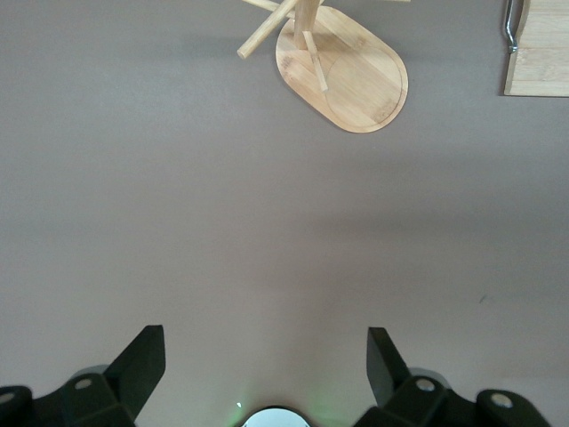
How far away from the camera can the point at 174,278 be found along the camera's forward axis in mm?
632

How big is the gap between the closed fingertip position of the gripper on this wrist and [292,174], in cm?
43.8

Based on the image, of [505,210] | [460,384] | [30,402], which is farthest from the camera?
[460,384]

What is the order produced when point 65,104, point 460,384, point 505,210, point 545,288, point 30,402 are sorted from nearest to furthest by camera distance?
point 30,402, point 65,104, point 505,210, point 545,288, point 460,384

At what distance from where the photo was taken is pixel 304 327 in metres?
0.658

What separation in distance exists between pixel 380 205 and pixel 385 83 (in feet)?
0.652

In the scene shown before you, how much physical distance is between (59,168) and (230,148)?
0.969 feet

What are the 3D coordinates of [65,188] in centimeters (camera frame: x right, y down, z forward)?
(-38.2, -5.0, 58.8)

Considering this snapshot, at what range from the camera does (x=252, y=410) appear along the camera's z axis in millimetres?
711

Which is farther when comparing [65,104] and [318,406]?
[318,406]

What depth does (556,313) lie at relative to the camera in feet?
2.124

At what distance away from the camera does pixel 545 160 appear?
0.573m

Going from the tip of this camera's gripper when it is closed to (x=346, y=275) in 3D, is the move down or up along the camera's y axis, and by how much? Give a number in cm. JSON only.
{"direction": "down", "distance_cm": 4.3}

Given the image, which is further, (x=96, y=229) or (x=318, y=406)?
(x=318, y=406)

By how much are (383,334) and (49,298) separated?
710 millimetres

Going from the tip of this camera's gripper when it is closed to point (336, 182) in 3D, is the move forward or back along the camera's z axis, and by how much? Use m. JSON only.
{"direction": "forward", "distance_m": 0.420}

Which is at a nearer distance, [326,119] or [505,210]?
[326,119]

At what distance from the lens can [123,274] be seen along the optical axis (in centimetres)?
63.0

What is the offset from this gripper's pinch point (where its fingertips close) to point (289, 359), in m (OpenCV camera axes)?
(0.014, 0.219, 0.513)

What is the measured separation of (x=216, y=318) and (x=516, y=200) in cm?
57.7

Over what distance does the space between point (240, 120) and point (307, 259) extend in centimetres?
26.5

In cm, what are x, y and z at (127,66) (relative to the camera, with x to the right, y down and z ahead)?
(-25.1, -23.7, 53.7)

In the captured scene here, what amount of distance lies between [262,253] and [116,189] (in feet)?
0.905

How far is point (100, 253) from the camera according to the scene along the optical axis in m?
0.619

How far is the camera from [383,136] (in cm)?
56.4

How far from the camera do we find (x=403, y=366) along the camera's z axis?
0.384ft

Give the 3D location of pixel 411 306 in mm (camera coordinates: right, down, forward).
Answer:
(233, 167, 645)
